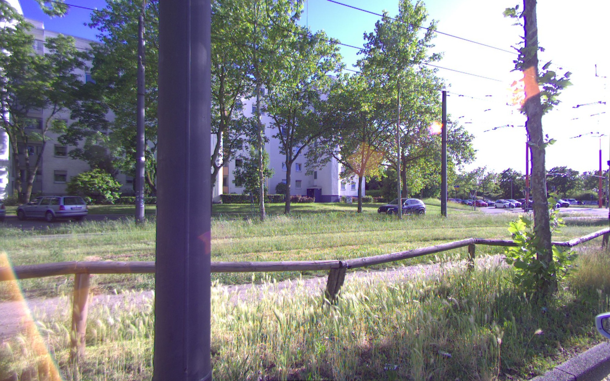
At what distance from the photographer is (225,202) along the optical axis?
3586cm

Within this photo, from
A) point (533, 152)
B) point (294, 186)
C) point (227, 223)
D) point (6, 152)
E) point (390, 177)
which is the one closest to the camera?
point (533, 152)

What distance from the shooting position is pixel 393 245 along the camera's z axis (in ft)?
27.9

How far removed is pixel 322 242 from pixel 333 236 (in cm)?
114

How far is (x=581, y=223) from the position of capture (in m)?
16.2

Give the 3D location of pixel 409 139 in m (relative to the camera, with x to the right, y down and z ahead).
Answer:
(10.78, -5.42, 32.99)

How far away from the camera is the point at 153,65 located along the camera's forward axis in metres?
1.81

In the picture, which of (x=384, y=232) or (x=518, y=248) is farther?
(x=384, y=232)

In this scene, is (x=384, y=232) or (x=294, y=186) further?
(x=294, y=186)

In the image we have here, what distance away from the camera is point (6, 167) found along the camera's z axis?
3001 centimetres

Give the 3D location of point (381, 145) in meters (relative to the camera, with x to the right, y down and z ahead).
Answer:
(8.98, -5.44, 37.67)

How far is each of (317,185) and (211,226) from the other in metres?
41.4

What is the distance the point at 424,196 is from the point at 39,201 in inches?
2474

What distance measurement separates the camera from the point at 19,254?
6.32 m

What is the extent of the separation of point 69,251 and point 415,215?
58.0ft

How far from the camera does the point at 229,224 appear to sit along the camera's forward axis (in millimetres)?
11811

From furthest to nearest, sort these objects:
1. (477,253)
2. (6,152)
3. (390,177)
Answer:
(390,177), (6,152), (477,253)

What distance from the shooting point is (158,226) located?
12.5m

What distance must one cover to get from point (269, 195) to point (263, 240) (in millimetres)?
35495

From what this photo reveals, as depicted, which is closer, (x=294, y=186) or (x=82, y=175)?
(x=82, y=175)

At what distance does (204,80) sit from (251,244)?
265 inches

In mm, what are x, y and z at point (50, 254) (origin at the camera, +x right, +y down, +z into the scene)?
(-5338, 1226, 6512)

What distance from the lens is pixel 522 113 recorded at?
4455 millimetres
